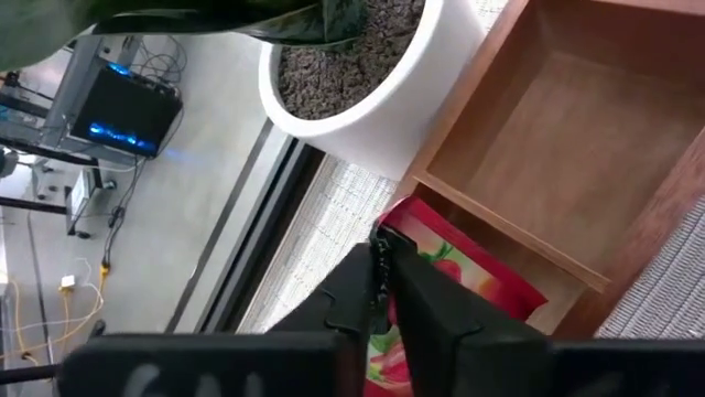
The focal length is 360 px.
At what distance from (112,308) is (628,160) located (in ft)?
9.93

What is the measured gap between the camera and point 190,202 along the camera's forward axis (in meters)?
2.12

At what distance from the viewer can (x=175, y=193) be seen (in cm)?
224.9

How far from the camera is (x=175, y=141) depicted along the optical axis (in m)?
2.40

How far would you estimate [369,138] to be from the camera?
0.461ft

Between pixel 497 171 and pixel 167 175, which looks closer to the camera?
pixel 497 171

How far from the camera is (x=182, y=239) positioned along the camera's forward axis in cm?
208.8

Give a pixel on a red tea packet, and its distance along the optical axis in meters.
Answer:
(498,289), 0.111 meters

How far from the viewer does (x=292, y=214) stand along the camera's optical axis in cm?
24.5

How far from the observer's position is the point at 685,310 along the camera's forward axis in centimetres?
11.9

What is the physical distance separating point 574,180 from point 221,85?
2350mm

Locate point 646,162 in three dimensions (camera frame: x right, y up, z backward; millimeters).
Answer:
(106, 14, -128)

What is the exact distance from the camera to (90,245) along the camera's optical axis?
2936 mm

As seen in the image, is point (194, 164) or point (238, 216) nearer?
point (238, 216)

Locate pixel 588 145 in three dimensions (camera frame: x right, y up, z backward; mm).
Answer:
(93, 22, -140)

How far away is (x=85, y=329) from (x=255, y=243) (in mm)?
3229

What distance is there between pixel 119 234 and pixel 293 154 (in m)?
2.98

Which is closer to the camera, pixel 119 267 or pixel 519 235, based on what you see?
pixel 519 235
